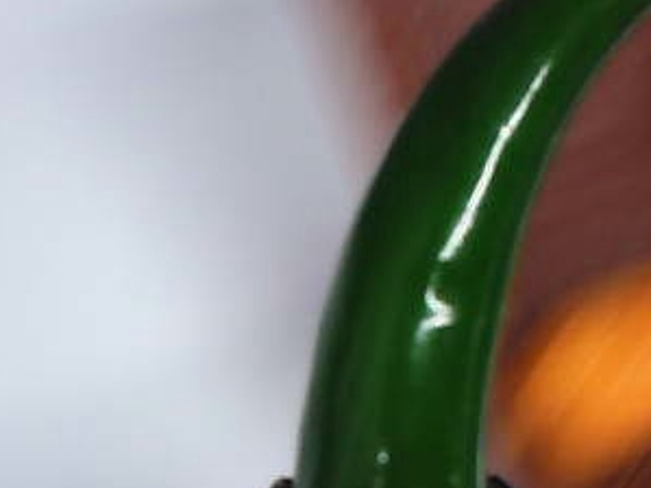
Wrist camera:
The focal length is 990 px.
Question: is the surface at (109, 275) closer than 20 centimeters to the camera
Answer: nope

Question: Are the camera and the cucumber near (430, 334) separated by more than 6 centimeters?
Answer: yep

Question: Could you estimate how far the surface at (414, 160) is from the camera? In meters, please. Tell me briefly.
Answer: Measured from the camera, the surface at (414, 160) is 0.110 meters away.

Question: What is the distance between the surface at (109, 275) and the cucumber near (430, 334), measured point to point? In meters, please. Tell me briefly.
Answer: Taking depth into account, the surface at (109, 275) and the cucumber near (430, 334) are 0.316 meters apart.

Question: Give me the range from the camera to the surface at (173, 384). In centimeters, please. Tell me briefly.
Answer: From where the picture was taken, the surface at (173, 384) is about 38.8 centimeters away.

